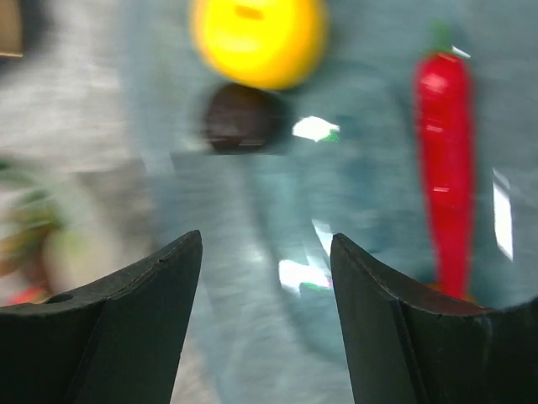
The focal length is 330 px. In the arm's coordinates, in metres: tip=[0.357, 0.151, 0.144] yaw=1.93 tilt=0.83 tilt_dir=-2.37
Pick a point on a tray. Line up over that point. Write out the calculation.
Tray: pixel (265, 240)
Going straight down, the gripper lands at: (333, 205)
Error right in the image ≈ -0.060 m
Error up in the image ≈ -0.034 m
Image right, in the arm's axes = (cos(yaw), sin(yaw)) = (cos(1.93), sin(1.93)) = (-0.352, 0.936)
Image up, in the arm's axes = (-sin(yaw), cos(yaw)) = (-0.936, -0.352)
Move = error right · image right + error up · image up = -0.060 · (-0.352, 0.936) + (-0.034) · (-0.936, -0.352) = (0.053, -0.044) m
Goal = tip + move = (0.357, 0.151) + (0.053, -0.044) = (0.410, 0.107) m
Length of the move = √(0.053² + (-0.044)²) = 0.069 m
Already lined up (within 0.02 m)? 0.069 ≥ 0.02, so no
